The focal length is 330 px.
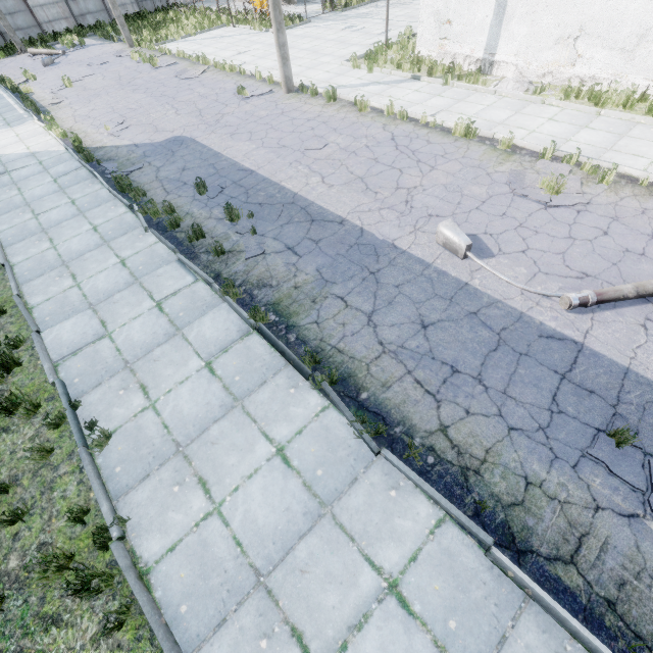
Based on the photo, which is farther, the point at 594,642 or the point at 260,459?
the point at 260,459

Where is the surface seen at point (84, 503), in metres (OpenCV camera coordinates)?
(-3.21, 2.34, 4.32)

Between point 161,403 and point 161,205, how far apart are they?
6.17 m

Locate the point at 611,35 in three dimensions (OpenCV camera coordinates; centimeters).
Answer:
(863, -881, 988)

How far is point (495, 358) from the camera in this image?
5.07 m

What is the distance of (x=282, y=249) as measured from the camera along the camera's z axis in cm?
723

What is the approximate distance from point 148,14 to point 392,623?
1734 inches

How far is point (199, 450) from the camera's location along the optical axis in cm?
461

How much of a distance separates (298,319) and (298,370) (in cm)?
111

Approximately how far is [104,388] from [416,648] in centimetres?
550

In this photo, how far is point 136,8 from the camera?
30.7 m

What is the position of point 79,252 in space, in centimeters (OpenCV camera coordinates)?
(-598, -179, 789)

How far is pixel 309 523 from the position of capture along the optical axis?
3.93 meters

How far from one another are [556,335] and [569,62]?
1147 centimetres

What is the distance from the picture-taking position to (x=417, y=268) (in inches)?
254

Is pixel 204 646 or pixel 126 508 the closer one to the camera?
pixel 204 646

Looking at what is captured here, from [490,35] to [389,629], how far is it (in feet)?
56.4

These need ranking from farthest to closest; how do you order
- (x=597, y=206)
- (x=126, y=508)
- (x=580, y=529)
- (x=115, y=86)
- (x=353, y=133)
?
1. (x=115, y=86)
2. (x=353, y=133)
3. (x=597, y=206)
4. (x=126, y=508)
5. (x=580, y=529)

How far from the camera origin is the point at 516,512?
381cm

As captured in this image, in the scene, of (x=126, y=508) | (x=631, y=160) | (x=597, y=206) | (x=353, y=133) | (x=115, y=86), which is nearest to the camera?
(x=126, y=508)

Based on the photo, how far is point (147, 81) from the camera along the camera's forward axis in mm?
16750

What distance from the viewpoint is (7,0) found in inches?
1006
